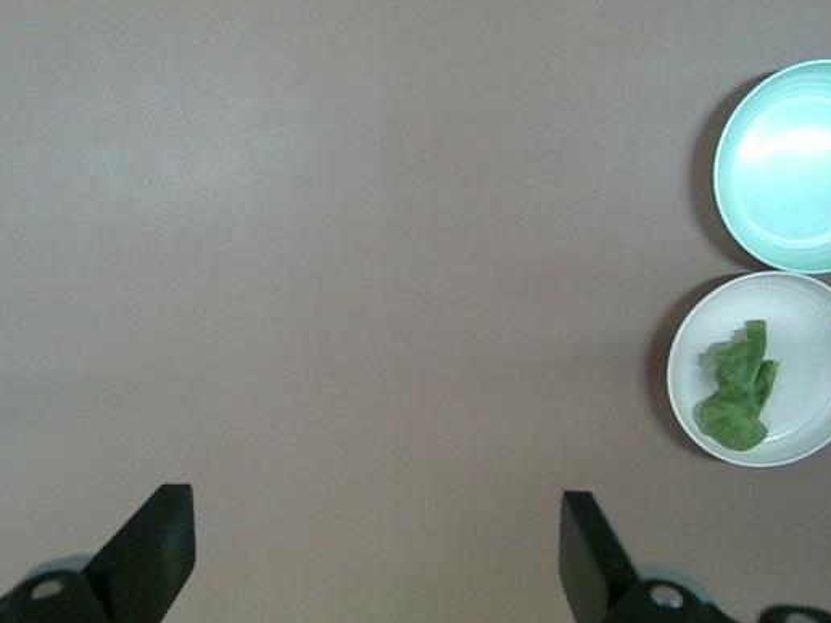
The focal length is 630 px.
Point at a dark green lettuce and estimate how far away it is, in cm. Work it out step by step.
Pixel: (740, 391)
Opposite edges: (726, 446), (749, 321)
Size in pixels = sqrt((749 - 726)**2 + (446 - 321)**2) = 127 px
Real size ~ 12.6 cm
Depth = focal length * real size / size in pixels = 630 * 12.6 / 127 = 62.5 cm
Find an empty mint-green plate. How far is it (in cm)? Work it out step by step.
Pixel: (820, 165)
Opposite edges: (819, 60), (819, 272)
Size in pixels = 272 - 60 = 212 px
Real size ~ 19.8 cm
Depth = focal length * real size / size in pixels = 630 * 19.8 / 212 = 58.8 cm
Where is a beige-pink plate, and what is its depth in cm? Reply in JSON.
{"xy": [828, 330], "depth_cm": 61.1}
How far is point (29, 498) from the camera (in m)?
0.655
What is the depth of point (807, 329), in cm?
61.6
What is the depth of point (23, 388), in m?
0.639
